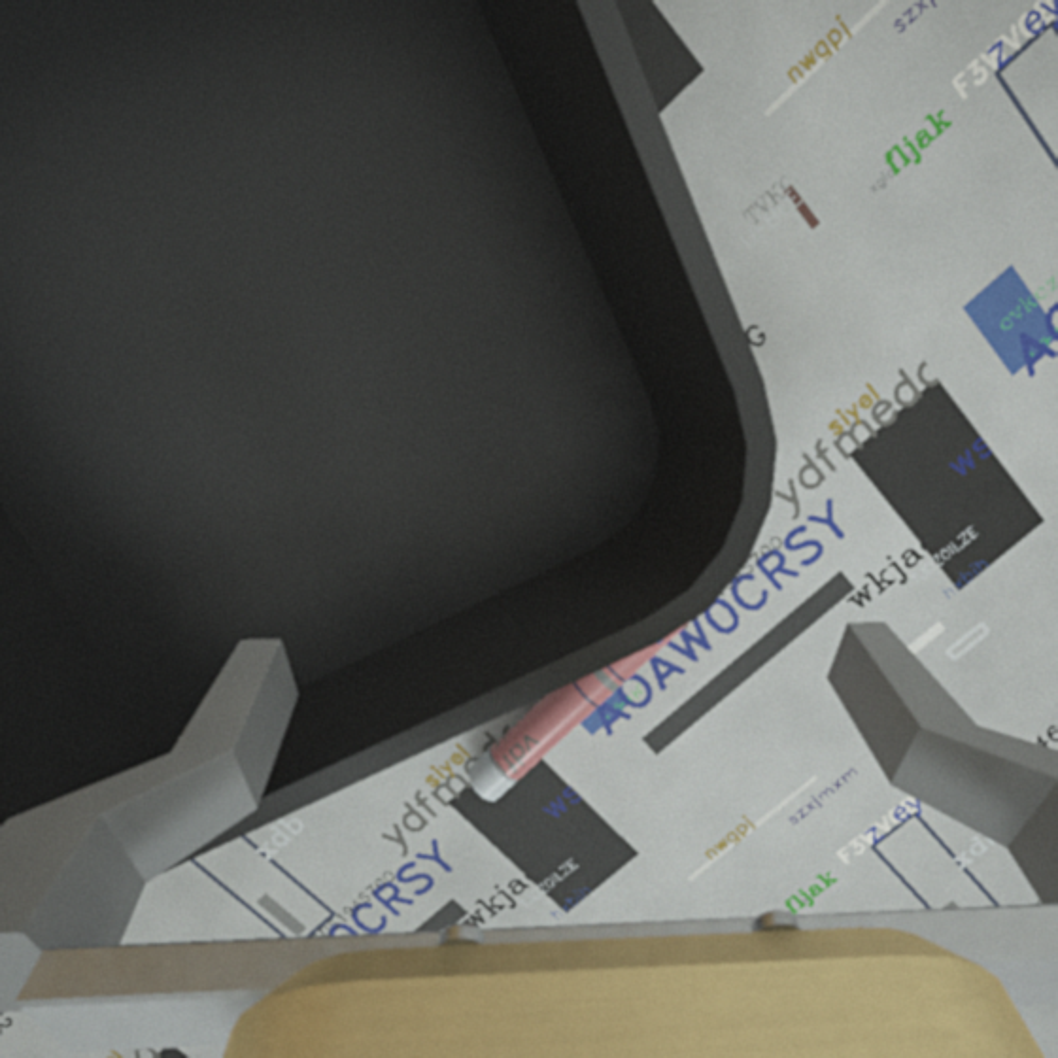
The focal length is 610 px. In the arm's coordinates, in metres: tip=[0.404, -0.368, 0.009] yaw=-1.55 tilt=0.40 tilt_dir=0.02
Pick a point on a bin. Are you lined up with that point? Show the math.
Bin: at (346, 376)
Where the gripper would land: (549, 587)
Gap right in the picture ≈ -0.052 m
Gap up in the picture ≈ 0.059 m
Picture right, in the arm's axes = (cos(yaw), sin(yaw)) = (cos(-1.55), sin(-1.55)) = (0.021, -1.000)
Picture up, in the arm's axes = (-sin(yaw), cos(yaw)) = (1.000, 0.021)
Move = gap right * picture right + gap up * picture up = -0.052 * (0.021, -1.000) + 0.059 * (1.000, 0.021) = (0.058, 0.053) m
New position = tip + move = (0.404, -0.368) + (0.058, 0.053) = (0.462, -0.315) m
Length of the move = sqrt(0.058^2 + 0.053^2) = 0.079 m
Lined up (within 0.02 m)? 0.079 >= 0.02, so no
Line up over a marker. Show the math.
Marker: at (550, 724)
Where the gripper would land: (549, 587)
Gap right in the picture ≈ -0.001 m
Gap up in the picture ≈ -0.036 m
Picture right, in the arm's axes = (cos(yaw), sin(yaw)) = (cos(-1.55), sin(-1.55)) = (0.021, -1.000)
Picture up, in the arm's axes = (-sin(yaw), cos(yaw)) = (1.000, 0.021)
Move = gap right * picture right + gap up * picture up = -0.001 * (0.021, -1.000) + (-0.036) * (1.000, 0.021) = (-0.036, 0.000) m
New position = tip + move = (0.404, -0.368) + (-0.036, 0.000) = (0.368, -0.368) m
Length of the move = sqrt((-0.036)^2 + 0.000^2) = 0.036 m
Lined up before the move (within 0.02 m)? 0.036 >= 0.02, so no
